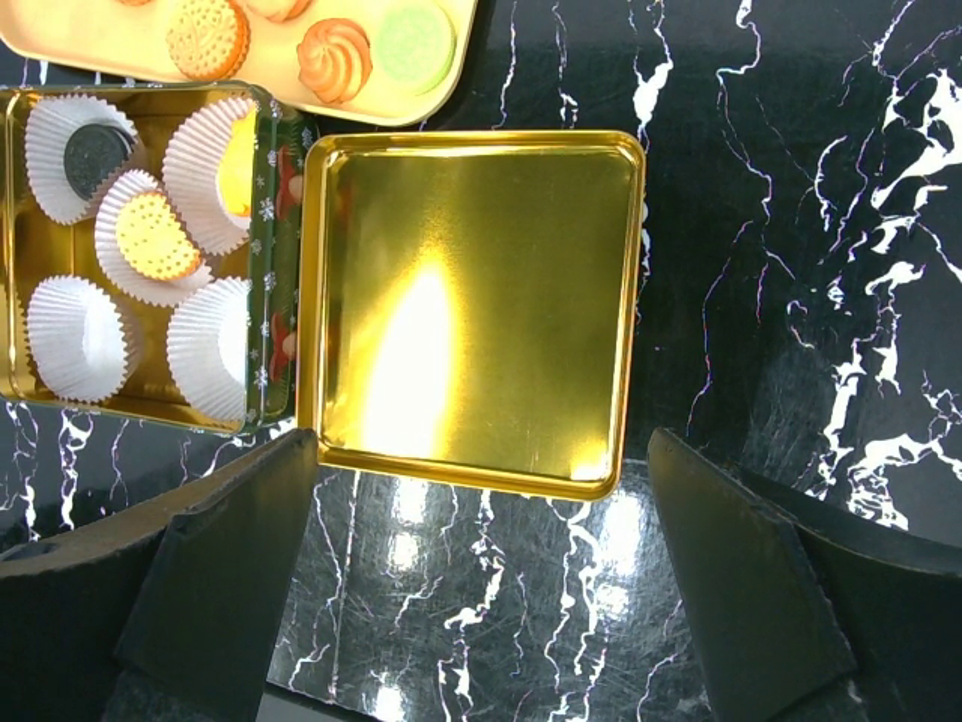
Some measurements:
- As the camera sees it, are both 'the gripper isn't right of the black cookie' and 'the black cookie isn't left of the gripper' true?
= no
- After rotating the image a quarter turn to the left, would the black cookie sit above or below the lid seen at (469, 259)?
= below
